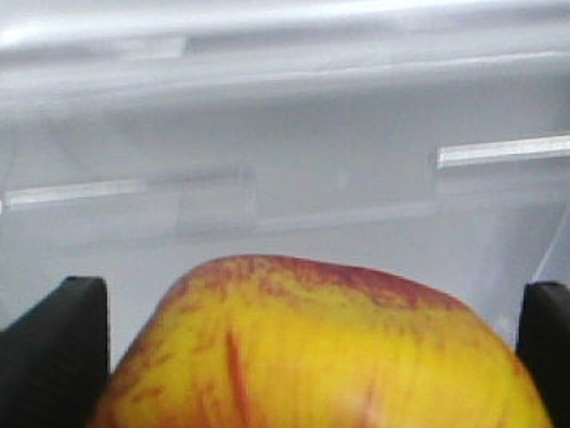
1. Need depth of the spot at pixel [266, 246] from the camera. Use a full sentence.
The depth of the spot at pixel [266, 246] is 43.9 cm.
2. Depth of the apple at [321, 423] from the viewer? Use a full sentence.
From the lens, the apple at [321, 423] is about 8.5 cm away.
3. What's the depth to the spot at pixel [513, 391]? Use a full sentence.
The spot at pixel [513, 391] has a depth from the camera of 9.0 cm.
4. Estimate the distance between the camera and the spot at pixel [524, 305]. Use a full sentence.
The z-distance from the camera to the spot at pixel [524, 305] is 11.7 cm.
5. The spot at pixel [282, 332] and the spot at pixel [546, 273]: which of them is farther from the lens? Use a full sentence.
For the spot at pixel [282, 332] versus the spot at pixel [546, 273], the deeper object is the spot at pixel [546, 273].
